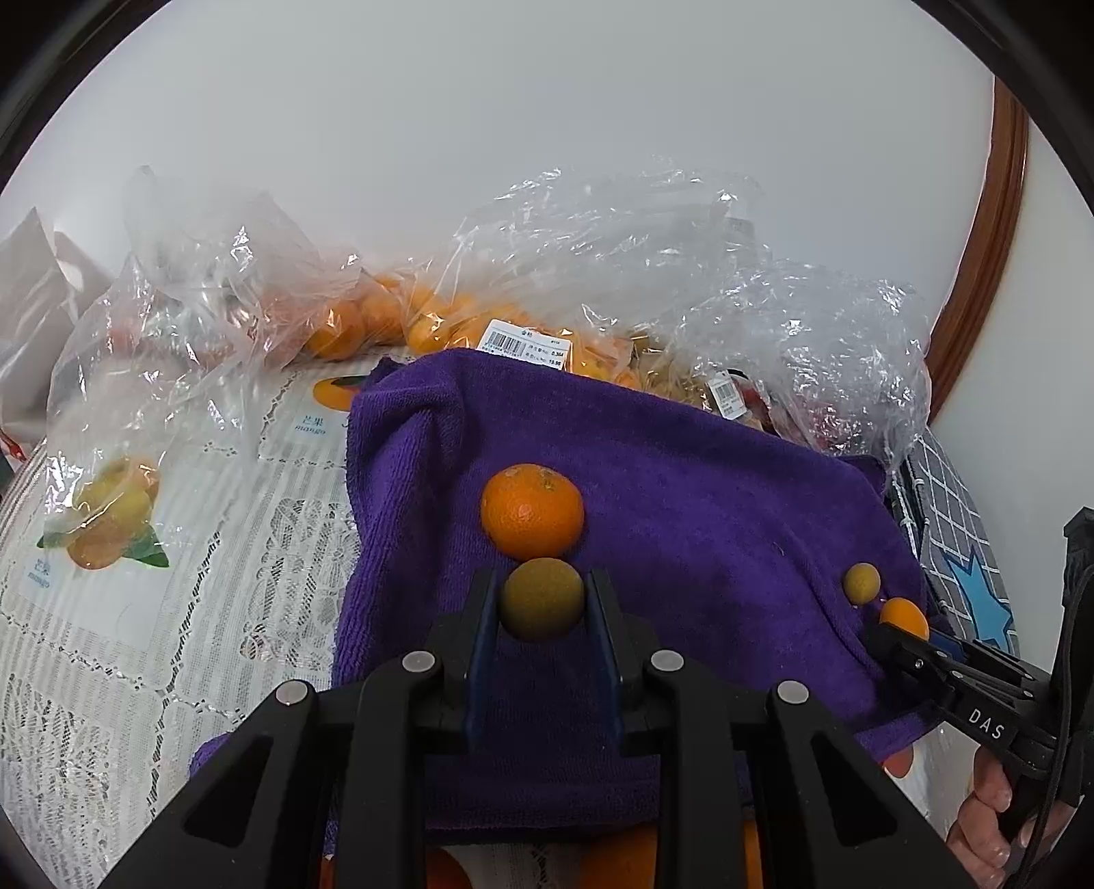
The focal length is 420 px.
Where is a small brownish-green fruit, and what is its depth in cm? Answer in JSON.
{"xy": [541, 606], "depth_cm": 11.0}
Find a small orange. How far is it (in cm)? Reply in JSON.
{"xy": [530, 511], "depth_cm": 15.6}
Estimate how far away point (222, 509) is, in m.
0.14
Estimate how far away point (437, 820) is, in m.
0.07
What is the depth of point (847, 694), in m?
0.15
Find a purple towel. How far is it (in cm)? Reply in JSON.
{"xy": [723, 532], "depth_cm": 21.9}
